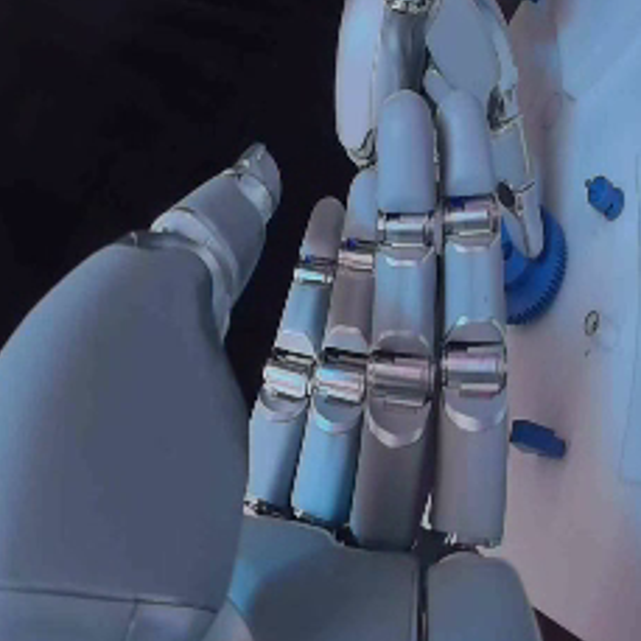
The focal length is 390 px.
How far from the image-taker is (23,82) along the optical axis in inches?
21.89

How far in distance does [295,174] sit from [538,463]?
554 mm

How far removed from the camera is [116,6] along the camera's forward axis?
619mm

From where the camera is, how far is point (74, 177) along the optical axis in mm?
567

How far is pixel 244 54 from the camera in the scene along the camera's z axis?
66.6 cm

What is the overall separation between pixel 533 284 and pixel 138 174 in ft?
2.001

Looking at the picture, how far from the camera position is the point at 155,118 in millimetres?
613

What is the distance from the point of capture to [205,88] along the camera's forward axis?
2.103 ft

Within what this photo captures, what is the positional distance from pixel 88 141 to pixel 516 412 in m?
0.717

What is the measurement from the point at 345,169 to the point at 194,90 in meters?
0.305

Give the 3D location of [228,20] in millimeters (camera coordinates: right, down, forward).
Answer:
(-164, -488, 668)

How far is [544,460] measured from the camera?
19.4cm

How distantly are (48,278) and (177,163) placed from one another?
28.2cm

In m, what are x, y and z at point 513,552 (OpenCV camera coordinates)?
(0.118, 0.106, 0.201)

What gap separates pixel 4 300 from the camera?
51.3cm

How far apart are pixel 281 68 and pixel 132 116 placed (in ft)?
0.968

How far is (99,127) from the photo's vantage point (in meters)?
0.587

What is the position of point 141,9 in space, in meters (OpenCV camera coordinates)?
(-0.346, -0.527, 0.631)
